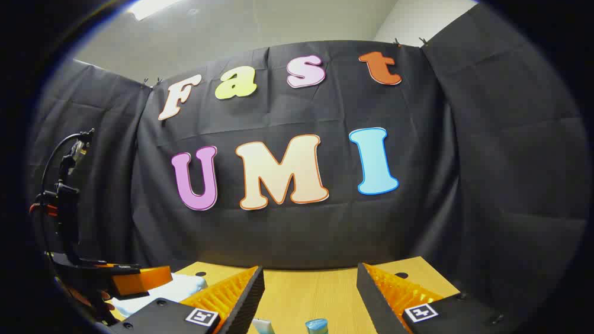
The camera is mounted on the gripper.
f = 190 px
Q1. Which is nearer to the camera, would you say: the point at (174, 181) or the point at (424, 239)?
A1. It looks like the point at (424, 239) is nearer.

Q2. the point at (162, 208) further from lens than the point at (217, 289)
True or false?
A2. True.

Q3. Are the camera and the point at (305, 176) separated by more than 30 centimetres? True or false?
A3. True.

Q4. Checking: how far is the point at (356, 159) from my camera right now, in centimetres? No need to be exact.
A4. 77 centimetres from the camera.

